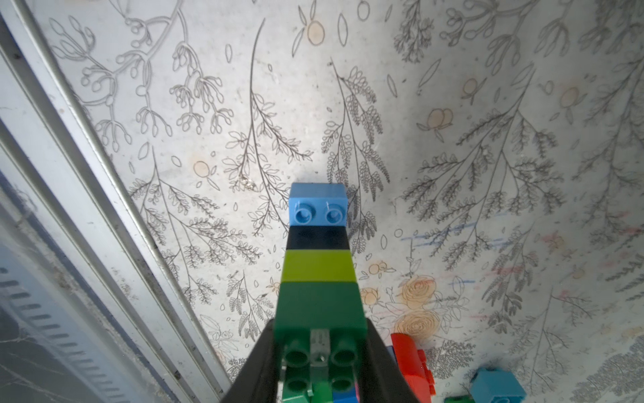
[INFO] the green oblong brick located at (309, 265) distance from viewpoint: 99 mm
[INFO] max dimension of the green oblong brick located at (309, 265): 31 mm
